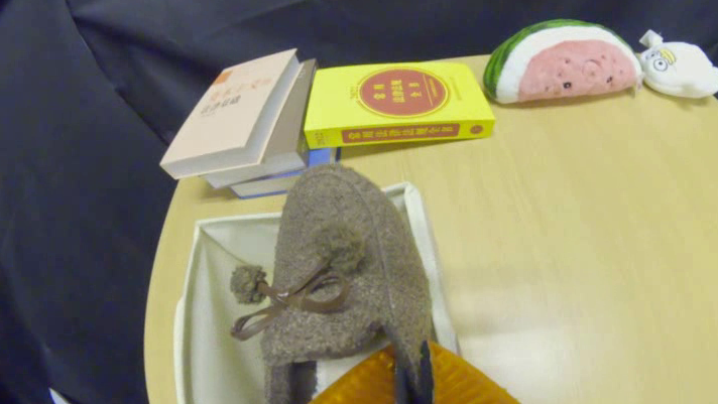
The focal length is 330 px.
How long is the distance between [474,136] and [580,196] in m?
0.179

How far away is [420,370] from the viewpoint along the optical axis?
0.356 ft

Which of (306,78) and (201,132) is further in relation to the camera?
(306,78)

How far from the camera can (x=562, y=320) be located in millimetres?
251

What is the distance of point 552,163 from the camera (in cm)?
38.1

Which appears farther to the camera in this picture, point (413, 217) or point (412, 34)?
point (412, 34)

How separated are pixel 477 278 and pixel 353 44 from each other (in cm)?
62.1

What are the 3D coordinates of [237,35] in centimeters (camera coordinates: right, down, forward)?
(-30.4, -42.6, 61.4)

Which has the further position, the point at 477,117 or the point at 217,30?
the point at 217,30

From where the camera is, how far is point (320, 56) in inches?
26.76

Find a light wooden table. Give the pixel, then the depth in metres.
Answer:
(631, 237), 0.277 metres

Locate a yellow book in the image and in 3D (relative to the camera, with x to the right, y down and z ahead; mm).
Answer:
[398, 105], at (51, -154, 433)

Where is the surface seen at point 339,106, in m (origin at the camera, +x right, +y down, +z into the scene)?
(-0.032, -0.154, 0.443)

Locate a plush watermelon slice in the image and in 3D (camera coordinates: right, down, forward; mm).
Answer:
(565, 63), at (301, -248, 379)

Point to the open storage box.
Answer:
(209,339)

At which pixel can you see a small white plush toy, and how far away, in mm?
(680,68), 320 mm

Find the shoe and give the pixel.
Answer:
[349,267]

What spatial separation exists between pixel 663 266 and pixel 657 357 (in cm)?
12.6

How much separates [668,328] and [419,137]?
42.2cm

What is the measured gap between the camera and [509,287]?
294 millimetres

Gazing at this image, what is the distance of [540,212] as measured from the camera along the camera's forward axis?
0.341 m

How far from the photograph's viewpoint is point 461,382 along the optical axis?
0.096 meters

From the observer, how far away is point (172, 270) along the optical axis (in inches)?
17.49
